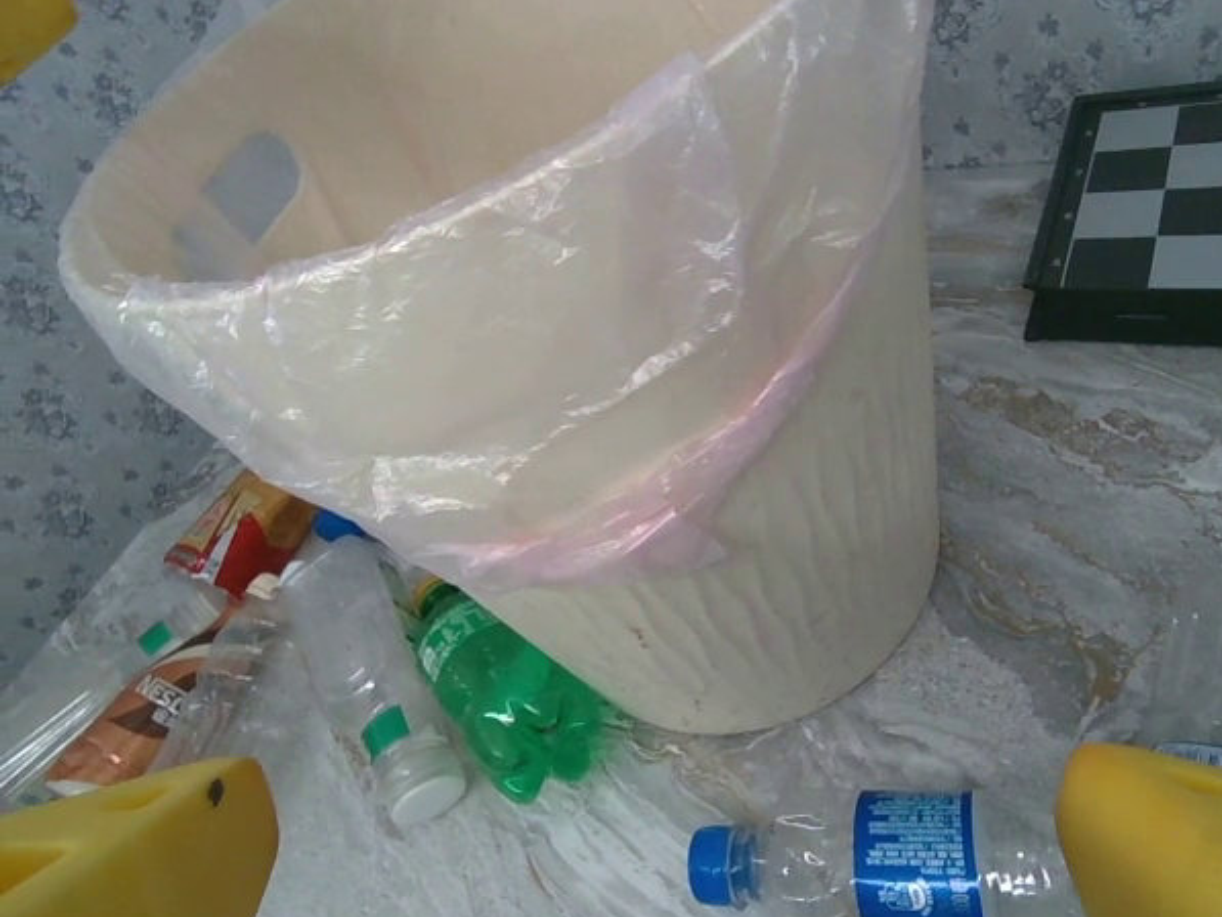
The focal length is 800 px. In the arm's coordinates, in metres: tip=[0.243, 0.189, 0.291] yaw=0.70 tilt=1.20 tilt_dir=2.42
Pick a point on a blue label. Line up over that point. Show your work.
Blue label: pixel (915, 864)
Where the gripper would land: below the picture
Error right in the picture ≈ 0.011 m
Error up in the picture ≈ 0.048 m
Picture right, in the arm's axes = (cos(yaw), sin(yaw)) = (cos(0.70), sin(0.70)) = (0.765, 0.644)
Picture up, in the arm's axes = (-sin(yaw), cos(yaw)) = (-0.644, 0.765)
Move = error right * picture right + error up * picture up = 0.011 * (0.765, 0.644) + 0.048 * (-0.644, 0.765) = (-0.022, 0.044) m
Target = tip + move = (0.243, 0.189) + (-0.022, 0.044) = (0.221, 0.233) m
Length of the move = sqrt((-0.022)^2 + 0.044^2) = 0.049 m
Already lined up (within 0.02 m)? 0.049 >= 0.02, so no
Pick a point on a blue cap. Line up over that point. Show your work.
Blue cap: pixel (711, 844)
Where the gripper would land: below the picture
Error right in the picture ≈ -0.067 m
Error up in the picture ≈ 0.071 m
Picture right, in the arm's axes = (cos(yaw), sin(yaw)) = (cos(0.70), sin(0.70)) = (0.765, 0.644)
Picture up, in the arm's axes = (-sin(yaw), cos(yaw)) = (-0.644, 0.765)
Move = error right * picture right + error up * picture up = -0.067 * (0.765, 0.644) + 0.071 * (-0.644, 0.765) = (-0.097, 0.011) m
Target = tip + move = (0.243, 0.189) + (-0.097, 0.011) = (0.146, 0.200) m
Length of the move = sqrt((-0.097)^2 + 0.011^2) = 0.098 m
Already lined up (within 0.02 m)? 0.098 >= 0.02, so no
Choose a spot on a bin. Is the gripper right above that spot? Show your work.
Bin: pixel (543, 283)
Where the gripper would land: below the picture
Error right in the picture ≈ -0.018 m
Error up in the picture ≈ 0.096 m
Picture right, in the arm's axes = (cos(yaw), sin(yaw)) = (cos(0.70), sin(0.70)) = (0.765, 0.644)
Picture up, in the arm's axes = (-sin(yaw), cos(yaw)) = (-0.644, 0.765)
Move = error right * picture right + error up * picture up = -0.018 * (0.765, 0.644) + 0.096 * (-0.644, 0.765) = (-0.076, 0.062) m
Target = tip + move = (0.243, 0.189) + (-0.076, 0.062) = (0.167, 0.251) m
Length of the move = sqrt((-0.076)^2 + 0.062^2) = 0.098 m
Lined up (within 0.02 m)? 0.098 >= 0.02, so no
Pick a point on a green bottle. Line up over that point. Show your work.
Green bottle: pixel (529, 721)
Where the gripper would land: below the picture
Error right in the picture ≈ -0.143 m
Error up in the picture ≈ 0.127 m
Picture right, in the arm's axes = (cos(yaw), sin(yaw)) = (cos(0.70), sin(0.70)) = (0.765, 0.644)
Picture up, in the arm's axes = (-sin(yaw), cos(yaw)) = (-0.644, 0.765)
Move = error right * picture right + error up * picture up = -0.143 * (0.765, 0.644) + 0.127 * (-0.644, 0.765) = (-0.191, 0.005) m
Target = tip + move = (0.243, 0.189) + (-0.191, 0.005) = (0.052, 0.194) m
Length of the move = sqrt((-0.191)^2 + 0.005^2) = 0.191 m
Already lined up (within 0.02 m)? 0.191 >= 0.02, so no
